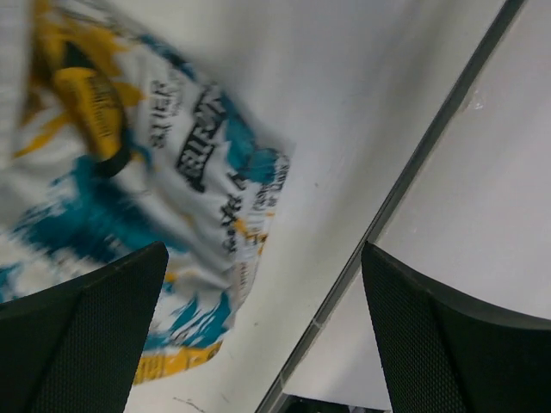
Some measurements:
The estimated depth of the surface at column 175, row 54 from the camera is 19.1cm.
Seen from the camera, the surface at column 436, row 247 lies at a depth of 25.8cm.
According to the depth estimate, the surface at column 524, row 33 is 18.8cm from the camera.
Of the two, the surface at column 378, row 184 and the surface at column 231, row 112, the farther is the surface at column 378, row 184.
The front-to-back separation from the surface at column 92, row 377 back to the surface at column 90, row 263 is 10.0cm.
